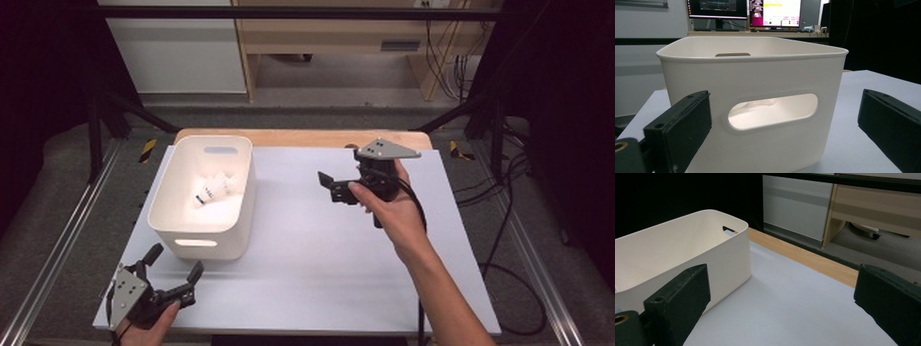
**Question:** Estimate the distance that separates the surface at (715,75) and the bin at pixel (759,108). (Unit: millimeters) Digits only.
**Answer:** 238

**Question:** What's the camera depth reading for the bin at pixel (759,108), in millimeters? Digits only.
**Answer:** 342

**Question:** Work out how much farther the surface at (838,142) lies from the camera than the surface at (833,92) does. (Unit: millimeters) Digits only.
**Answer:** 85

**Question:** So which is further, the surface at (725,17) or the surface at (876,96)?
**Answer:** surface at (725,17)

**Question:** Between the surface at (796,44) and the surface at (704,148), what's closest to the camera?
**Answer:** surface at (704,148)

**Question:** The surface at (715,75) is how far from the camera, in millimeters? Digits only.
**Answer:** 111

